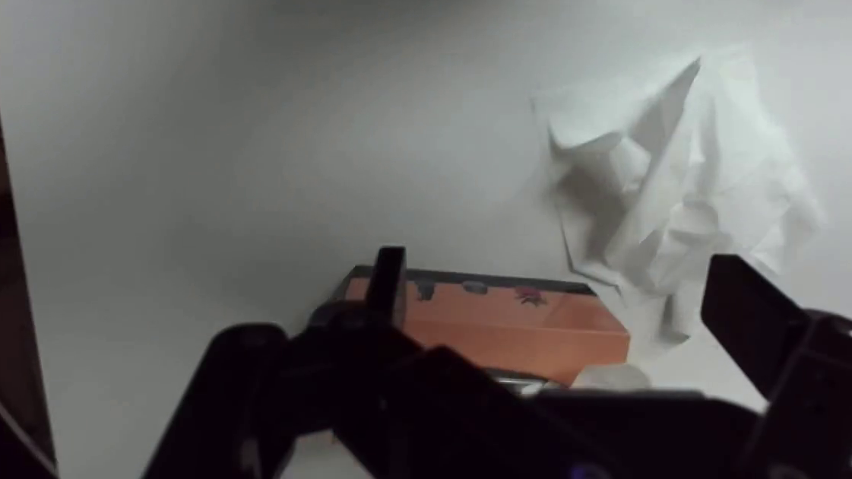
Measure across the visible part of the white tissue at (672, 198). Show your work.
Physical size ≈ 22.9 cm
Endpoints: (563, 227), (798, 165)
Size in pixels = √((798 - 563)² + (227 - 165)²) = 243 px
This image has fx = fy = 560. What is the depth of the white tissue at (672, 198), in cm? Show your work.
Depth = focal length × physical size / size in pixels = 560 × 22.9 / 243 = 52.8 cm
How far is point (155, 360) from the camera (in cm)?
56.7
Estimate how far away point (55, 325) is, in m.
0.554
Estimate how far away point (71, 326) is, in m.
0.555
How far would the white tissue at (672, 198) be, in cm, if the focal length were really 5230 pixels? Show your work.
Depth = focal length × physical size / size in pixels = 5230 × 22.9 / 243 = 492.9 cm
